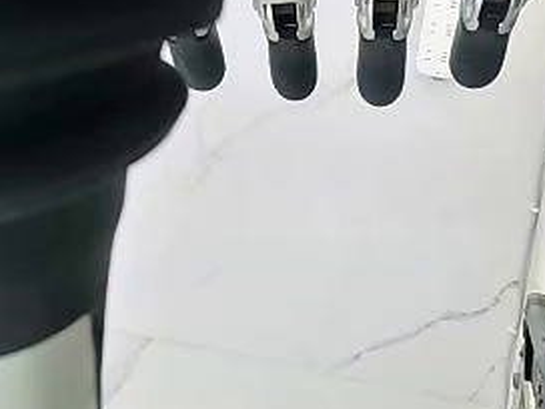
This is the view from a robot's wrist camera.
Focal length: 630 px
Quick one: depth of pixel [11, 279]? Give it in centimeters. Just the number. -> 6.4
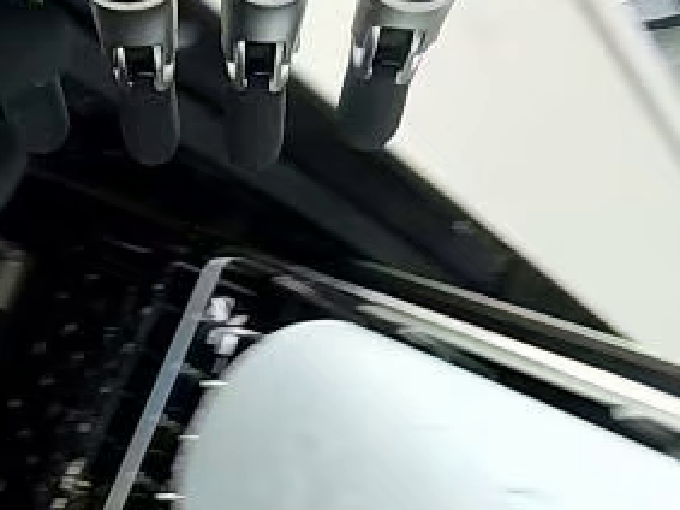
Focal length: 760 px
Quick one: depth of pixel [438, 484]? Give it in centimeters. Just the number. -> 17.0
